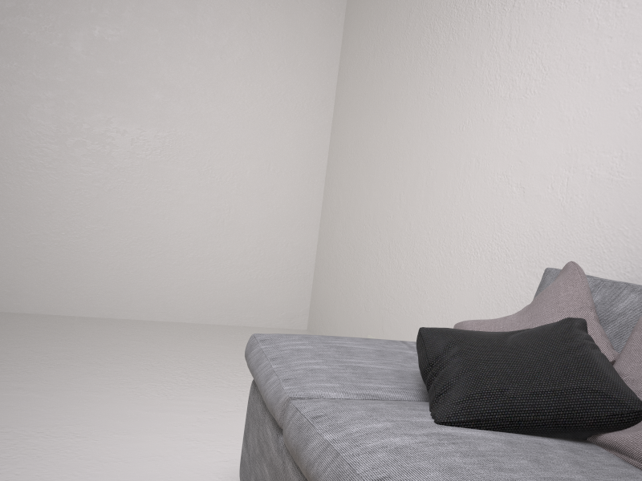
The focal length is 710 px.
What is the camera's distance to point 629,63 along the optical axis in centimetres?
226

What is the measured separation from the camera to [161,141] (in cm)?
497

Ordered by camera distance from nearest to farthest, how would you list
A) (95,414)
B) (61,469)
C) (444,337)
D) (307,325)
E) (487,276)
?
(444,337), (61,469), (95,414), (487,276), (307,325)

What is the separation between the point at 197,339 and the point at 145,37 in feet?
6.79

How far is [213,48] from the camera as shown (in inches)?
198

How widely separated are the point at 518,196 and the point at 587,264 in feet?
1.72

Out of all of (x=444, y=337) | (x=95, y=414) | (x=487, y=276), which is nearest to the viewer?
(x=444, y=337)

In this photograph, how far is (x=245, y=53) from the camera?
201 inches

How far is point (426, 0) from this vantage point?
153 inches

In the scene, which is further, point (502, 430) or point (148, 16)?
point (148, 16)

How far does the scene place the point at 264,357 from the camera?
1772 mm

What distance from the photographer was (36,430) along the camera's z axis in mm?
2524

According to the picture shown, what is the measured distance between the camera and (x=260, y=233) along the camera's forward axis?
17.1 feet

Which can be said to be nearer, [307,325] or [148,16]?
[148,16]

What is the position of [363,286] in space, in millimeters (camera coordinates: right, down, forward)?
(263, 281, 4338)

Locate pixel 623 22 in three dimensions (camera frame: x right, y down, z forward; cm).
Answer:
(102, -73, 231)

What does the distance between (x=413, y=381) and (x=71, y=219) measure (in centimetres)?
368

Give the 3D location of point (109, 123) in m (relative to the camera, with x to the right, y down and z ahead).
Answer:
(-1.40, -0.79, 4.87)

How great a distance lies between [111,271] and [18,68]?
142 cm

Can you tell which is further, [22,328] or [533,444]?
[22,328]

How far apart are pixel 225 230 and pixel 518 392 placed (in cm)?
396

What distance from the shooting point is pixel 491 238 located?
2.98m

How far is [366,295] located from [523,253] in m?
1.66
